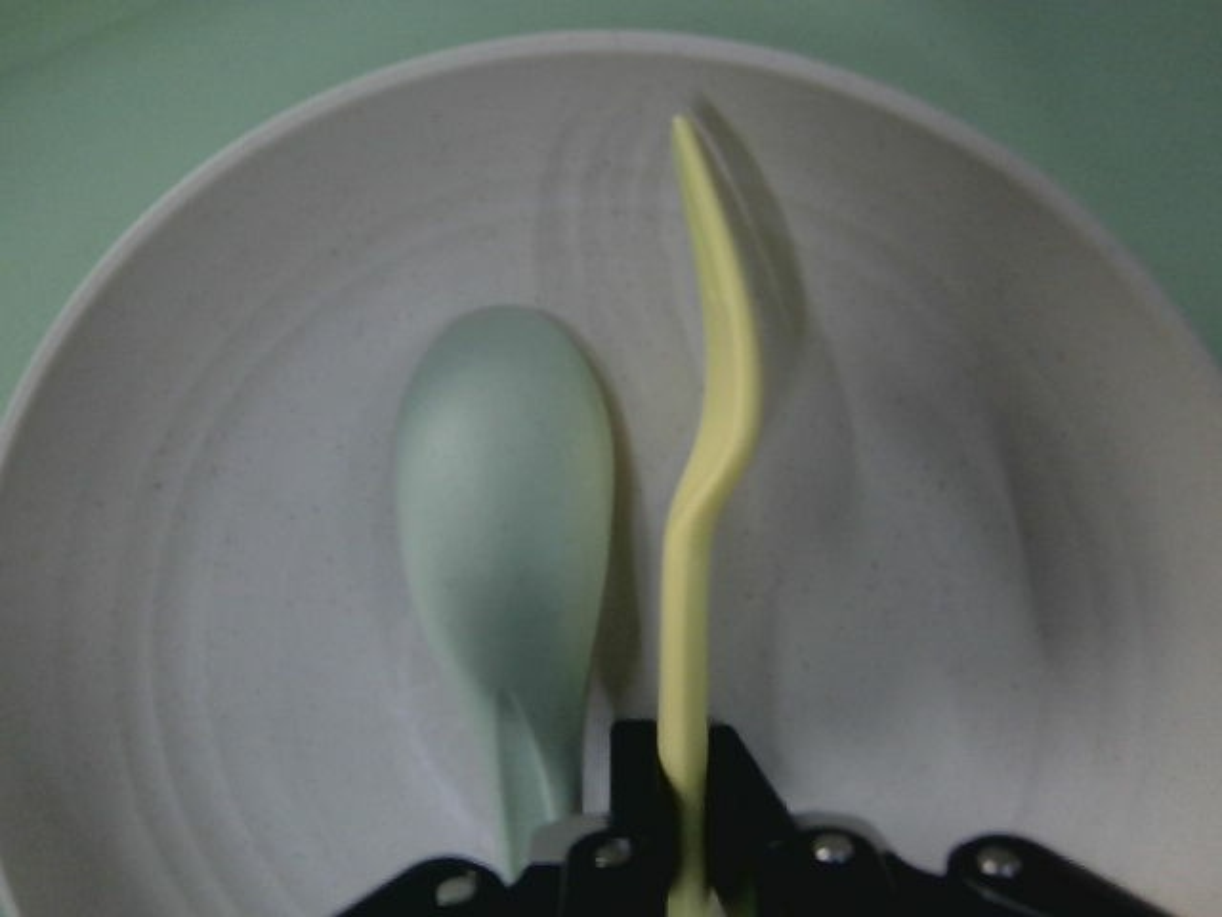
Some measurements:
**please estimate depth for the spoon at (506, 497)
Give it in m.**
0.146 meters

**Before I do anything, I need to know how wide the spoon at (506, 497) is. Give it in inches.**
1.3 inches

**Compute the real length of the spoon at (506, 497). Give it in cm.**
9.7 centimeters

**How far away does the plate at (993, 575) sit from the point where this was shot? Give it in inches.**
5.8 inches

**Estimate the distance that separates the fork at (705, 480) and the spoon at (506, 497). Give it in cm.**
3.3 centimeters

